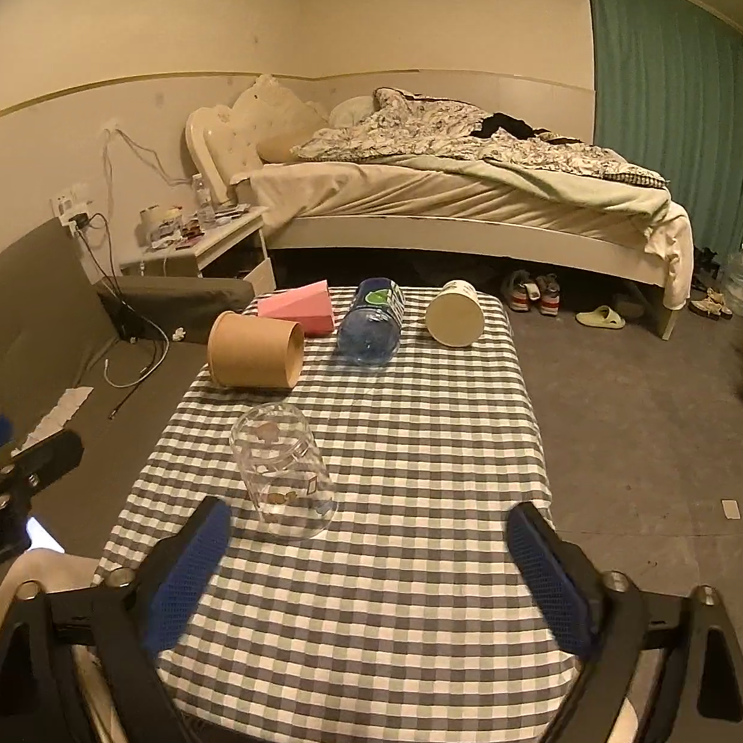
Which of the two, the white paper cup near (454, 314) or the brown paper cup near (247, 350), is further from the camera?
the white paper cup

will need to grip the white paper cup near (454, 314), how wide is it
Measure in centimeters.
approx. 7.2 centimeters

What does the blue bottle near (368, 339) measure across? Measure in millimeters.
approx. 63 millimeters

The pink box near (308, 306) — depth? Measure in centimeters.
approx. 45.5 centimeters

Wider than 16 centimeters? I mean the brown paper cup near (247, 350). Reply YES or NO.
NO

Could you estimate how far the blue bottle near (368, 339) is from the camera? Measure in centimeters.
approx. 41.0 centimeters

